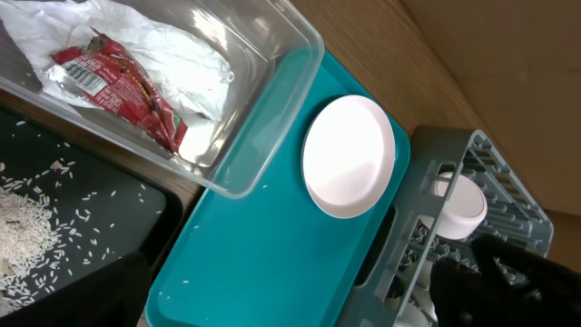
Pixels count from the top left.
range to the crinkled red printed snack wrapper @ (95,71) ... 9.5 inches.
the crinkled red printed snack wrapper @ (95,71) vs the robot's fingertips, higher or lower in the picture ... Higher.
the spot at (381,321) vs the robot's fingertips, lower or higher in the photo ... Lower.
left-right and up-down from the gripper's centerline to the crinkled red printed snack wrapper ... Left 6.3 inches, up 1.4 inches.
